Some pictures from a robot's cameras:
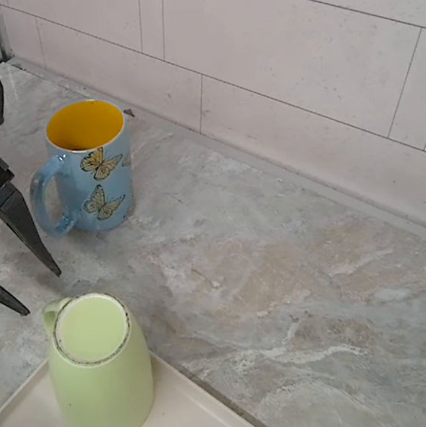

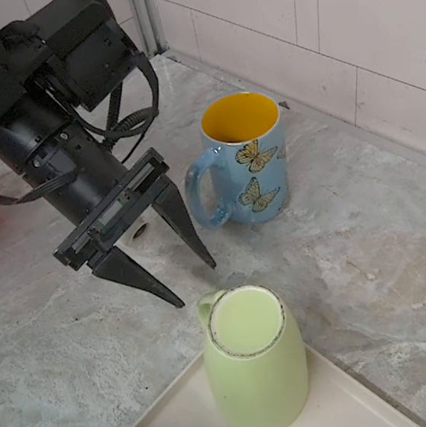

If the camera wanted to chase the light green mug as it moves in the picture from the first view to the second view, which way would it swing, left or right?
right
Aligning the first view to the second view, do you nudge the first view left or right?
right
